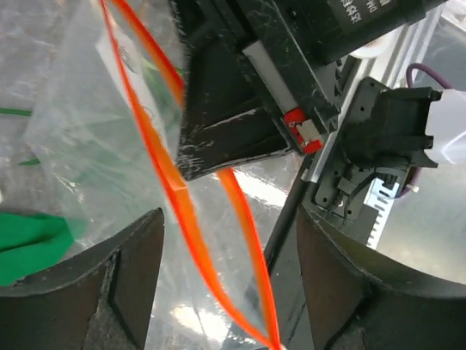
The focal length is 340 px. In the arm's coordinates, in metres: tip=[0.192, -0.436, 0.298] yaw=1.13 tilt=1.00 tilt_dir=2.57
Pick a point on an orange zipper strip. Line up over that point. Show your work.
Orange zipper strip: at (173, 183)
Going straight down, the gripper lands at: (188, 213)
Offset right in the image ≈ -0.023 m
Offset up in the image ≈ 0.017 m
Image right, in the arm's axes = (cos(yaw), sin(yaw)) = (cos(1.13), sin(1.13)) = (0.427, 0.904)
Image up, in the arm's axes = (-sin(yaw), cos(yaw)) = (-0.904, 0.427)
Move = offset right * image right + offset up * image up = -0.023 * (0.427, 0.904) + 0.017 * (-0.904, 0.427) = (-0.025, -0.014) m
Goal = tip + move = (0.192, -0.436) + (-0.025, -0.014) = (0.167, -0.450) m
Length of the move = sqrt((-0.025)^2 + (-0.014)^2) = 0.029 m
Lined up before the move (within 0.02 m)? 0.029 >= 0.02, so no
